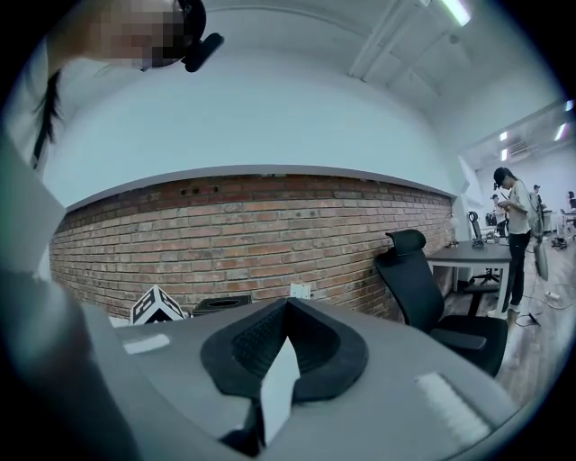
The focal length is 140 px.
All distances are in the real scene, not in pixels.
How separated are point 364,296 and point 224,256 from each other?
93.5 centimetres

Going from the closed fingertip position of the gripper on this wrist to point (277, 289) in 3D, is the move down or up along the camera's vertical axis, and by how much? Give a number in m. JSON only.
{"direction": "down", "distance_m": 0.270}

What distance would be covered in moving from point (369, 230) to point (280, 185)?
0.68m

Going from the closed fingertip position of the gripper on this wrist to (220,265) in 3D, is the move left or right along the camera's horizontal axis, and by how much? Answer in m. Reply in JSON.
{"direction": "left", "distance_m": 0.347}

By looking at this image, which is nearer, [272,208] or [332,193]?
[272,208]

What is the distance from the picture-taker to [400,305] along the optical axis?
561 millimetres

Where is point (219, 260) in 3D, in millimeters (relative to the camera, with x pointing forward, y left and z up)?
(652, 359, -161)

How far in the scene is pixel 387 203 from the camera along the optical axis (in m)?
0.95

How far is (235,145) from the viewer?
0.60m

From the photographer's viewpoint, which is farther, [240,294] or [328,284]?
[328,284]

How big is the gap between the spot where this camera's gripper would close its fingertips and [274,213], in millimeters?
654

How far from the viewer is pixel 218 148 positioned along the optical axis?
22.94 inches

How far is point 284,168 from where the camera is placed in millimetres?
682

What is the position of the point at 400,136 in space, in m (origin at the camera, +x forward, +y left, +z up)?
(0.955, -1.099, 0.919)

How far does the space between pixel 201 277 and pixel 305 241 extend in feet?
1.97

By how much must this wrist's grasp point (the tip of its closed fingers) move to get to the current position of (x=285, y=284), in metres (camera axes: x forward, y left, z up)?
(0.604, 0.007, -0.249)

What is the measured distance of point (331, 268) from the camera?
779 millimetres

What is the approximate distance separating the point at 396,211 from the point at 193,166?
4.747ft

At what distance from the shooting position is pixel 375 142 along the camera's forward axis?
83.3cm

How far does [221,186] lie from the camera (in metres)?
0.69

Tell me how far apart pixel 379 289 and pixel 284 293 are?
71.4cm

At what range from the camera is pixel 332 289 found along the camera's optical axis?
767 millimetres

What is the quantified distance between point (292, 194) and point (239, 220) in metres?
0.33

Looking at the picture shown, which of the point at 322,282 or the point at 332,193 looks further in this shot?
the point at 332,193

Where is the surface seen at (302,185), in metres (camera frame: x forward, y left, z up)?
(0.795, -0.087, 0.264)
